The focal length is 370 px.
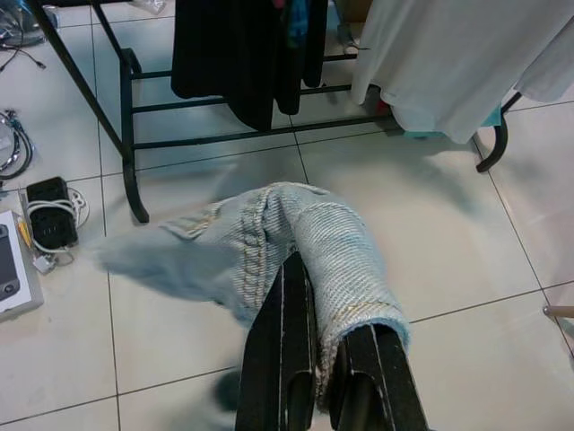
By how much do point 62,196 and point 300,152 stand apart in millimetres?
612

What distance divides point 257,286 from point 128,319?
0.831m

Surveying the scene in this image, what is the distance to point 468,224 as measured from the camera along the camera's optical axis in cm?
103.2

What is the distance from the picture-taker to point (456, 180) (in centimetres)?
107.0

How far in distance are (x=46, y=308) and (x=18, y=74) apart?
653 mm

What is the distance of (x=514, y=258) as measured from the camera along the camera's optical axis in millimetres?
1020

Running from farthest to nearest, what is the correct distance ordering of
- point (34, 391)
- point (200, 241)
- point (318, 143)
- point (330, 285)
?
point (318, 143) → point (34, 391) → point (200, 241) → point (330, 285)

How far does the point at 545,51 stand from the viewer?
2.188 ft

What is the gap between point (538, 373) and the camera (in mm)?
927

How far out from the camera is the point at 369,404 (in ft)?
0.207

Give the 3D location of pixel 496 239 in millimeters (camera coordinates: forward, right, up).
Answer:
(1030, 582, -69)

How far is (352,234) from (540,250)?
1.186m

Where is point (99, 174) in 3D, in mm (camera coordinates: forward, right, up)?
(932, -492, 103)

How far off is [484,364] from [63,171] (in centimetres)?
117.6

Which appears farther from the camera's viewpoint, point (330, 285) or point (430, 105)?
point (430, 105)

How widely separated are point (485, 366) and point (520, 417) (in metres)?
0.132

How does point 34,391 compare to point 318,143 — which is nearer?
point 34,391

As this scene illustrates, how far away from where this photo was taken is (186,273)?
0.520 feet

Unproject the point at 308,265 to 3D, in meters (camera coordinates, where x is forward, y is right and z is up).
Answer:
(0.086, 0.004, -0.012)

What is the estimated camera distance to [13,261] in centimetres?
80.5

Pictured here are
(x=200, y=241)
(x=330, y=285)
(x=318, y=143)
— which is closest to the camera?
(x=330, y=285)

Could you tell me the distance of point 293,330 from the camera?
70 millimetres
